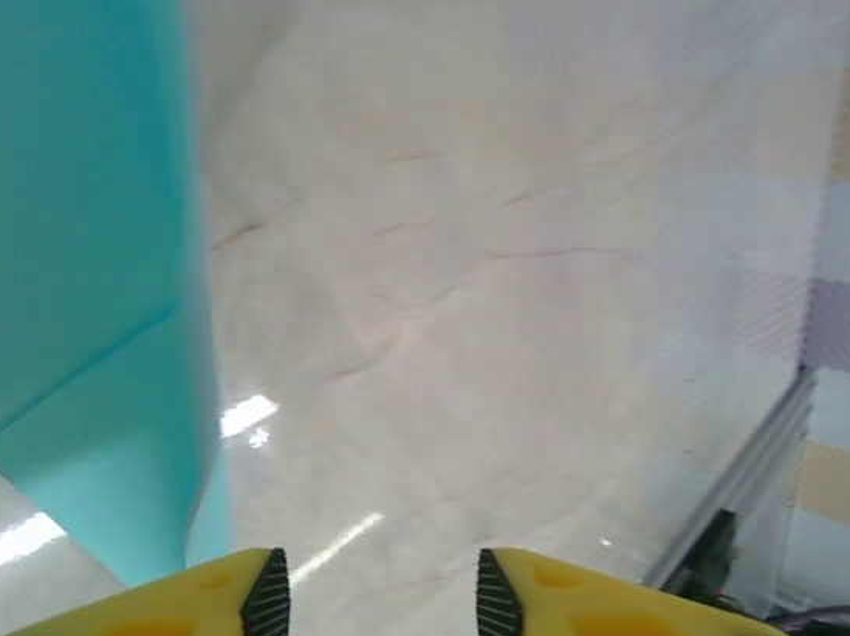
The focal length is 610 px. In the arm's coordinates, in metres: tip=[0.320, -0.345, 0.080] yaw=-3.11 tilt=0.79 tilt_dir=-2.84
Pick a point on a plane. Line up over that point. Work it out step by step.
Plane: at (47, 208)
Spot straight below the gripper: (192, 457)
Error right in the picture ≈ -0.022 m
Error up in the picture ≈ 0.054 m
Picture right, in the arm's axes = (cos(yaw), sin(yaw)) = (cos(-3.11), sin(-3.11)) = (-1.000, -0.032)
Picture up, in the arm's axes = (-sin(yaw), cos(yaw)) = (0.032, -1.000)
Move = error right * picture right + error up * picture up = -0.022 * (-1.000, -0.032) + 0.054 * (0.032, -1.000) = (0.024, -0.053) m
New position = tip + move = (0.320, -0.345) + (0.024, -0.053) = (0.344, -0.398) m
Distance to move = sqrt(0.024^2 + (-0.053)^2) = 0.058 m
Lined up before the move (within 0.02 m)? 0.058 >= 0.02, so no
